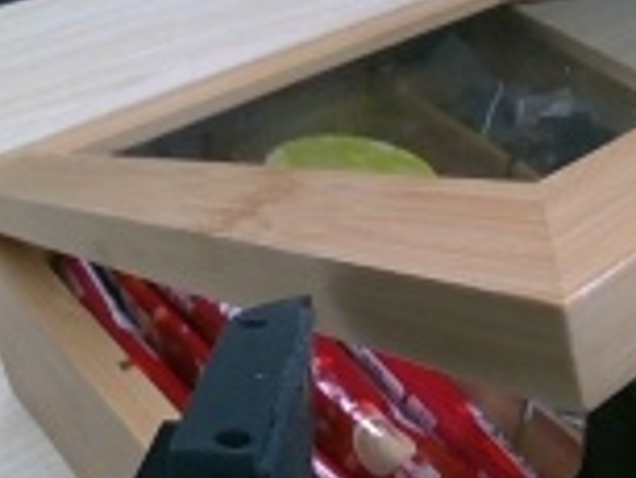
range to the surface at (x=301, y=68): 31.3 cm
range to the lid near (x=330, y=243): 11.1 cm
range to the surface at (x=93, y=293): 25.8 cm
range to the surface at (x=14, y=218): 22.8 cm
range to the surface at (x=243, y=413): 7.9 cm
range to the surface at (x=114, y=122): 28.8 cm
